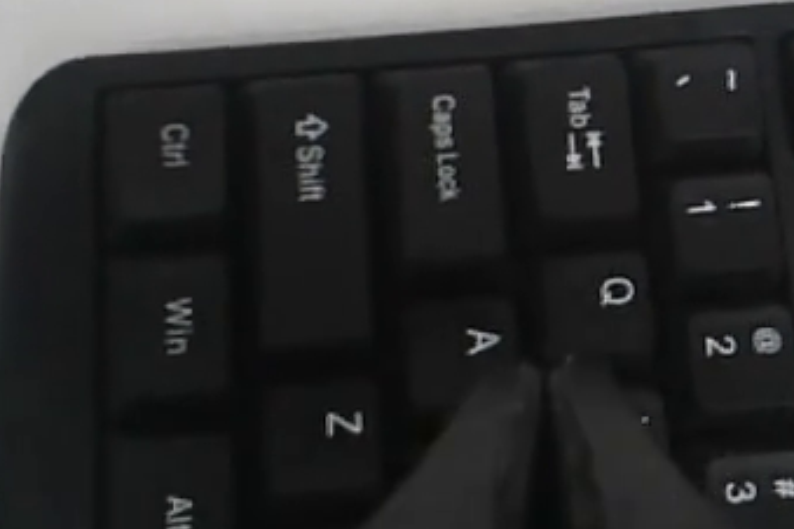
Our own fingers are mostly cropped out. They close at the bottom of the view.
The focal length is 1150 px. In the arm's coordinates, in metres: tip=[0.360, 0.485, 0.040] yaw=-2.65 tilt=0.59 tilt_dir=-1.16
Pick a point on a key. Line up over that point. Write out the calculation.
Key: at (307, 118)
Where the gripper would land: (512, 489)
Error right in the image ≈ -0.030 m
Error up in the image ≈ 0.050 m
Image right, in the arm's axes = (cos(yaw), sin(yaw)) = (cos(-2.65), sin(-2.65)) = (-0.882, -0.472)
Image up, in the arm's axes = (-sin(yaw), cos(yaw)) = (0.472, -0.882)
Move = error right · image right + error up · image up = -0.030 · (-0.882, -0.472) + 0.050 · (0.472, -0.882) = (0.050, -0.030) m
Target = tip + move = (0.360, 0.485) + (0.050, -0.030) = (0.410, 0.455) m
Length of the move = √(0.050² + (-0.030)²) = 0.058 m
Lined up before the move (within 0.02 m)? 0.058 ≥ 0.02, so no
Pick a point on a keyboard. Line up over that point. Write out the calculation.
Keyboard: at (272, 251)
Where the gripper would land: (512, 489)
Error right in the image ≈ -0.034 m
Error up in the image ≈ 0.031 m
Image right, in the arm's axes = (cos(yaw), sin(yaw)) = (cos(-2.65), sin(-2.65)) = (-0.882, -0.472)
Image up, in the arm's axes = (-sin(yaw), cos(yaw)) = (0.472, -0.882)
Move = error right · image right + error up · image up = -0.034 · (-0.882, -0.472) + 0.031 · (0.472, -0.882) = (0.045, -0.011) m
Target = tip + move = (0.360, 0.485) + (0.045, -0.011) = (0.405, 0.474) m
Length of the move = √(0.045² + (-0.011)²) = 0.046 m
Lined up before the move (within 0.02 m)? 0.046 ≥ 0.02, so no
